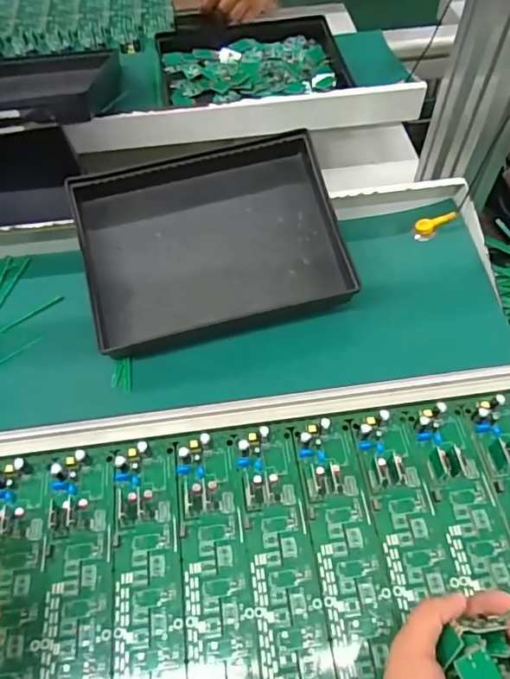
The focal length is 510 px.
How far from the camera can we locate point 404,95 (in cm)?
60.5

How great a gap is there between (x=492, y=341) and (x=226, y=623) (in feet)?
1.037

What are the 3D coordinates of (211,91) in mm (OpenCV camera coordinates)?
(-55, -311, 644)

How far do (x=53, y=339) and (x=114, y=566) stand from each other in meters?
0.212

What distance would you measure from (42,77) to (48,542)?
60.3 centimetres

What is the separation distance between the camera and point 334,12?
1.027 meters

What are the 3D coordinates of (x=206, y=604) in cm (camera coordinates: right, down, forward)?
(-3.4, 18.3, 35.6)

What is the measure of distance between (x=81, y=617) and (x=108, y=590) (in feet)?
0.076

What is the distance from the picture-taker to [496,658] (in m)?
0.273

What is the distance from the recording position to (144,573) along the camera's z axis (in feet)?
1.210

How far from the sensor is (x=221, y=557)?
37.2 centimetres

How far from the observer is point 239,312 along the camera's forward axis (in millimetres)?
465

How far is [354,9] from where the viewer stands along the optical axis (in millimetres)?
1007

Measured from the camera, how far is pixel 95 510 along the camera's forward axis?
0.392 m

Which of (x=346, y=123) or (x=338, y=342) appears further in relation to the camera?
(x=346, y=123)

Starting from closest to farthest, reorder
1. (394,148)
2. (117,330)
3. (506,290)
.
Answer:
(117,330) → (506,290) → (394,148)

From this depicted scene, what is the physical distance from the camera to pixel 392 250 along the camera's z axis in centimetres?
52.3

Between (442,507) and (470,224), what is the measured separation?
10.85 inches

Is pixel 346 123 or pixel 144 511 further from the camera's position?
pixel 346 123

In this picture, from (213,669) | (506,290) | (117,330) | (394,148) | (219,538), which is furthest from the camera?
(394,148)

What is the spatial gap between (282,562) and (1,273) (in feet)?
1.226

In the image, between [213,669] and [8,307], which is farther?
[8,307]

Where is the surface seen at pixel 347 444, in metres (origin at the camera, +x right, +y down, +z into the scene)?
(0.075, 0.085, 0.417)
